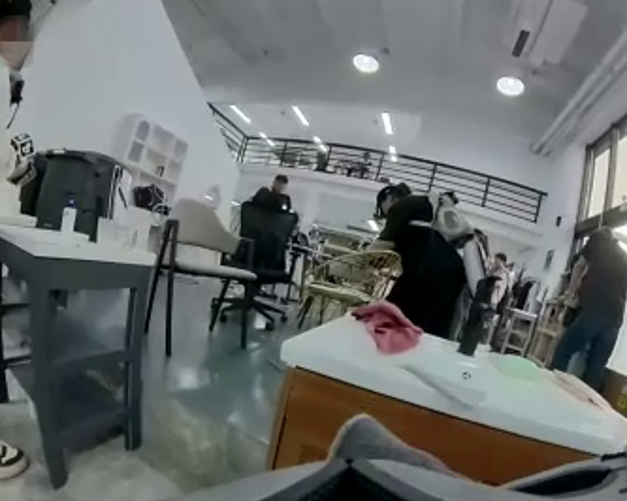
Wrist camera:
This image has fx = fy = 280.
Of the two, point <177, 298> and point <435, 130>, the one nearest the camera is point <177, 298>.
In the comparison between point <219, 134> and point <140, 193>, the closer to the camera is point <140, 193>.
The camera sees point <456, 172> at a depth of 5.94 m.
Along the camera's viewing axis, point <514, 277> is 4.64 m out.
In this image, the depth of point <290, 57> is roughly 6.65 m.
